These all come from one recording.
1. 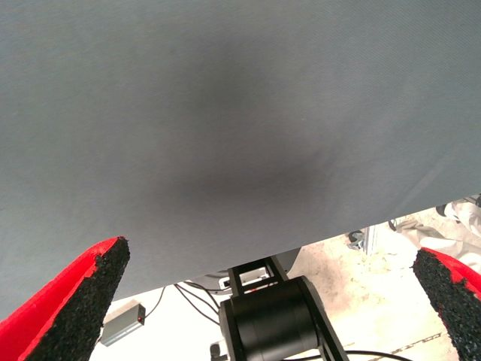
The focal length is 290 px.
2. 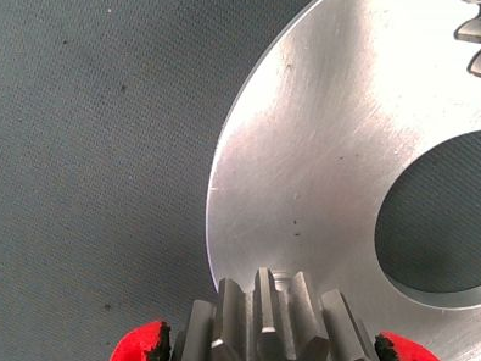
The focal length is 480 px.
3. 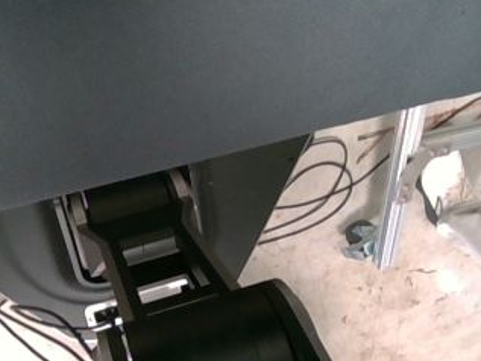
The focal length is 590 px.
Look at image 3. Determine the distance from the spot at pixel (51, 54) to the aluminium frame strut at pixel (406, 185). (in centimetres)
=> Taking depth into account, the spot at pixel (51, 54) and the aluminium frame strut at pixel (406, 185) are 116.7 cm apart.
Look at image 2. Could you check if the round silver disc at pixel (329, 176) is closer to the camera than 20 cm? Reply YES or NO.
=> YES
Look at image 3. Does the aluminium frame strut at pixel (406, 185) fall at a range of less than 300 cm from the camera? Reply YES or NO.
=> YES
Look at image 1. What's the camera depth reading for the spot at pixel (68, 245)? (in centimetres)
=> The depth of the spot at pixel (68, 245) is 18.6 cm.
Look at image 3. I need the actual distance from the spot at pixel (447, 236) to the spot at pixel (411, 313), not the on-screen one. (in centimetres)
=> The distance separating the spot at pixel (447, 236) and the spot at pixel (411, 313) is roughly 41.4 cm.
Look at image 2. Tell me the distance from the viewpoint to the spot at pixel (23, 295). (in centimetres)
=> The camera sees the spot at pixel (23, 295) at a depth of 12.9 cm.
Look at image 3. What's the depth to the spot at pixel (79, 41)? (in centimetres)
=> The distance from the camera to the spot at pixel (79, 41) is 15.0 cm.
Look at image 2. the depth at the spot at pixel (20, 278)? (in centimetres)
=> The spot at pixel (20, 278) is at a depth of 12.7 cm.
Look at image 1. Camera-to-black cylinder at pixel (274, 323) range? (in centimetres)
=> The camera depth at the black cylinder at pixel (274, 323) is 46.9 cm.
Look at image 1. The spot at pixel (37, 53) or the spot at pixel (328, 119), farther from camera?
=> Looking at the spot at pixel (37, 53) and the spot at pixel (328, 119), the one further back is the spot at pixel (328, 119).
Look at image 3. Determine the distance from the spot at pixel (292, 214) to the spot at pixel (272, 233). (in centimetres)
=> The spot at pixel (292, 214) and the spot at pixel (272, 233) are 6.0 cm apart.
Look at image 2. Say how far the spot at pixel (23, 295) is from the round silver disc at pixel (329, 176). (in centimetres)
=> The round silver disc at pixel (329, 176) lies at a distance from the spot at pixel (23, 295) of about 9.0 cm.
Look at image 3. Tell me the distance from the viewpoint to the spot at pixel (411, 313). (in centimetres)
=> The spot at pixel (411, 313) appears at a camera distance of 169.0 cm.
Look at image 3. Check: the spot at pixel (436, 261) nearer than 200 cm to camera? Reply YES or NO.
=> YES
